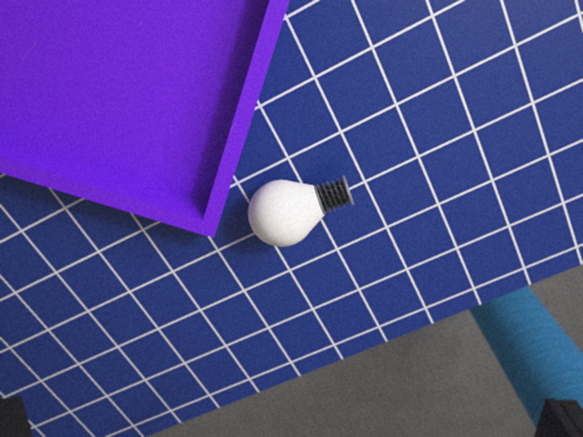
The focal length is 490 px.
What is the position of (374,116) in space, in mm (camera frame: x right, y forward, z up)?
(36, 213, 45)

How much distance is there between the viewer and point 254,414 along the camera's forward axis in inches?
44.40

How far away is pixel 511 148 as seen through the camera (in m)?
0.219

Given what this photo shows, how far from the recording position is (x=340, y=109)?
0.212 meters

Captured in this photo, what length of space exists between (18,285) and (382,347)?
898 millimetres

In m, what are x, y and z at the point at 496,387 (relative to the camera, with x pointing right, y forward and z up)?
(0.461, 1.094, -0.379)

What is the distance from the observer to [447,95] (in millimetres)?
209

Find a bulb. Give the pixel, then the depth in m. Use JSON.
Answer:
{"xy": [293, 208], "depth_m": 0.203}

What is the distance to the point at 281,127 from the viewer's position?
215mm

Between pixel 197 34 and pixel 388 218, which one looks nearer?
pixel 197 34

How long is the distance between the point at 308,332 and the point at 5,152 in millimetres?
167

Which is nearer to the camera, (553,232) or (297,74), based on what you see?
(297,74)

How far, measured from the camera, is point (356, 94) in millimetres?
209

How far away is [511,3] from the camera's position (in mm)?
194

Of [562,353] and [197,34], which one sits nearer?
[197,34]

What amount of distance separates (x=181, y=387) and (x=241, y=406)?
90.5cm

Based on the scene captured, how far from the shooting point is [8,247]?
240mm

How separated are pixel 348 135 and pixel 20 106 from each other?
142 mm
